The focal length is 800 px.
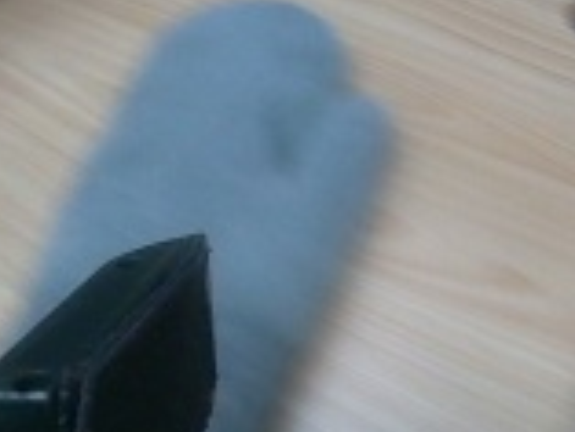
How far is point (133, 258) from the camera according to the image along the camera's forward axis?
94mm

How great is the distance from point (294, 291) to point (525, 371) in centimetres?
7.7

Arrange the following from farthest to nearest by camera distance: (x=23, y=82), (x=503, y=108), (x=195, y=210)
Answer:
(x=23, y=82)
(x=503, y=108)
(x=195, y=210)

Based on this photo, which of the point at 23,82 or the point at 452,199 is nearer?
the point at 452,199

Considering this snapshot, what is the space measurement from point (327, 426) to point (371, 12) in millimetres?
212

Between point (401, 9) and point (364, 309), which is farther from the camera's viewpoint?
point (401, 9)

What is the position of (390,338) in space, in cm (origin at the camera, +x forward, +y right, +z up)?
(25.4, 3.3, -4.0)

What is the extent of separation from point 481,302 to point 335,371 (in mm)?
55

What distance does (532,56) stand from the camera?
0.346 metres

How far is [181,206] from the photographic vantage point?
0.858 feet

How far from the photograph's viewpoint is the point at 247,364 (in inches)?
9.73

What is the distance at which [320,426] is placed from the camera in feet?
0.775

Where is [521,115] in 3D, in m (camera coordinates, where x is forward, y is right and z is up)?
(0.321, 0.097, 0.042)

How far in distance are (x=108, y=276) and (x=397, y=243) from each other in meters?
0.200

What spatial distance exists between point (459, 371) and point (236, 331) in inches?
2.77

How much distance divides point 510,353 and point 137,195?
129 mm

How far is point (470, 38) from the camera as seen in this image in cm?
35.8

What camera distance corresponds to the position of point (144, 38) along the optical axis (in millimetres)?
370

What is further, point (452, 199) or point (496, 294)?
point (452, 199)

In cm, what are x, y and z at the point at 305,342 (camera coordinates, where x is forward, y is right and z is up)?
(25.6, 0.7, -4.1)

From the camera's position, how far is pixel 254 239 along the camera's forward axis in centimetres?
26.1

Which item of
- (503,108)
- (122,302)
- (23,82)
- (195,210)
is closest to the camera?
(122,302)

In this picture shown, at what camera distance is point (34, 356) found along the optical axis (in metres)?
0.072
